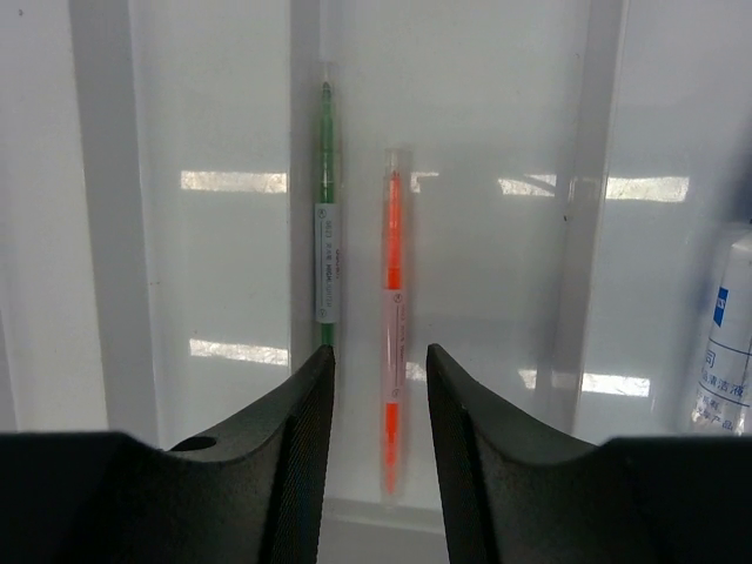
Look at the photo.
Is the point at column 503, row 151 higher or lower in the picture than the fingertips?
Higher.
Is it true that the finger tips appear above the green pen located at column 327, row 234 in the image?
No.
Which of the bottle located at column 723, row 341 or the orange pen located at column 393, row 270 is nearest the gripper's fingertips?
The orange pen.
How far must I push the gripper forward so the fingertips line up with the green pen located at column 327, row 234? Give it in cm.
About 5.3cm.
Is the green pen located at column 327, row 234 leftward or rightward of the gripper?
Left.
